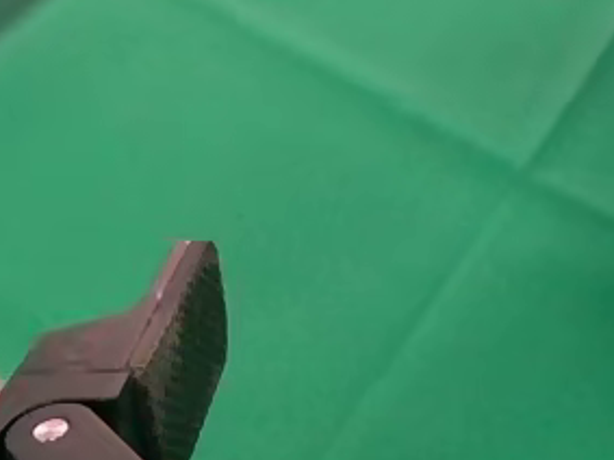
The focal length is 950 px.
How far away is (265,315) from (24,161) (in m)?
0.169

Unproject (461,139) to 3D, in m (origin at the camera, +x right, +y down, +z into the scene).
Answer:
(0.102, -0.059, 0.611)

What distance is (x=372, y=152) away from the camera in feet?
1.969

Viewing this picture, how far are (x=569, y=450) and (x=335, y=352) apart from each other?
0.463 ft

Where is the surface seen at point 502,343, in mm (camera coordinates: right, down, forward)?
(114, 66, 540)

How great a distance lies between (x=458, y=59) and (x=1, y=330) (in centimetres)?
33.6

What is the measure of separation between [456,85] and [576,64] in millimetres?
95

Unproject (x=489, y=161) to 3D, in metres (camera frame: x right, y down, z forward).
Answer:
(0.119, -0.044, 0.604)

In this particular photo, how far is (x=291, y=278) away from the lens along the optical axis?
1.803 ft

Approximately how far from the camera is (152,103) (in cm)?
60.8

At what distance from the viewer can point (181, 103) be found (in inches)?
23.97

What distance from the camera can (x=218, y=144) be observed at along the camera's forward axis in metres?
0.595

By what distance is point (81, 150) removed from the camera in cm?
58.6

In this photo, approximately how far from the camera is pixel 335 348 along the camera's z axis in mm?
531

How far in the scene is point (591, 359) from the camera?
0.540 m

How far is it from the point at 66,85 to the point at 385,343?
10.05 inches

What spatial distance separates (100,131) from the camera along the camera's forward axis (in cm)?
59.5

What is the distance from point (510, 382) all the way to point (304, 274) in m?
0.133
